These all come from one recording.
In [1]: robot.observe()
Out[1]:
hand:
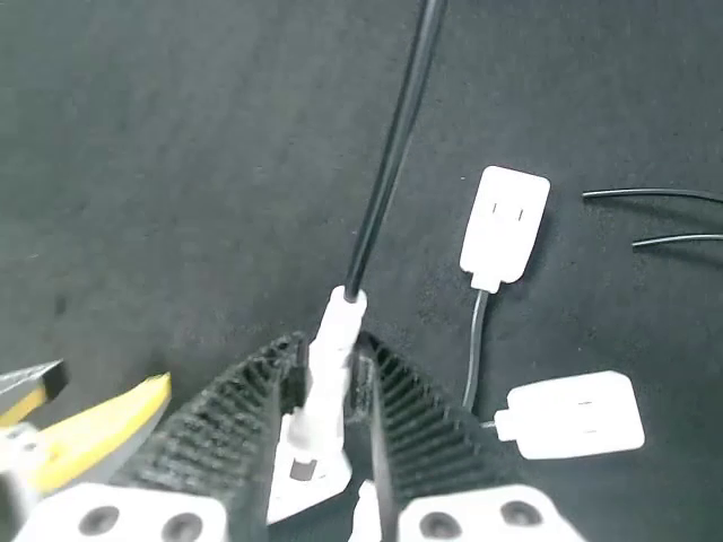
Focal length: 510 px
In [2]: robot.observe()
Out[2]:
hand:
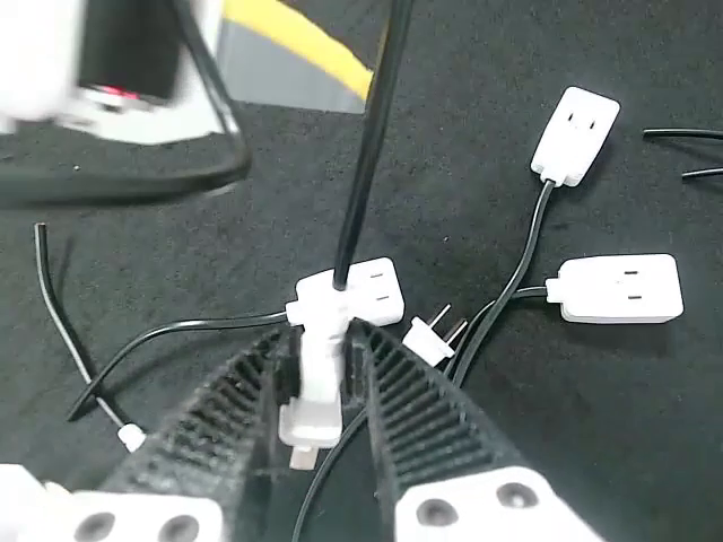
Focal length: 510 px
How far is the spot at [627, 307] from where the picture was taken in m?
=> ~0.227 m
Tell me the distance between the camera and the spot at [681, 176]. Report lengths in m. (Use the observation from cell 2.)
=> ~0.267 m
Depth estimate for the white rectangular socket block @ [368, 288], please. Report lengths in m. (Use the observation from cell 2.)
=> ~0.248 m
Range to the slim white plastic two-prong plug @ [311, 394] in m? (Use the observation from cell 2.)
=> ~0.127 m
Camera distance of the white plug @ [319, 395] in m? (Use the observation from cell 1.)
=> ~0.127 m
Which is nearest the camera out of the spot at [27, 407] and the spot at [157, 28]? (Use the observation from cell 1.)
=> the spot at [27, 407]
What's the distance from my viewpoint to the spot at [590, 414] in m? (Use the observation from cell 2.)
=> ~0.230 m
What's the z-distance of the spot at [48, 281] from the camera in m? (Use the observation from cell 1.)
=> ~0.287 m
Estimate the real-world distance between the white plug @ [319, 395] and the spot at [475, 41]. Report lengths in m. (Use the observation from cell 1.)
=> ~0.203 m
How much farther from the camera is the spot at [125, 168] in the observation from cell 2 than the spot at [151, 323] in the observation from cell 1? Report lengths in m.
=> 0.041 m
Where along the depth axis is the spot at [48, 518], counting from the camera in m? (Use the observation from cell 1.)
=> ~0.070 m
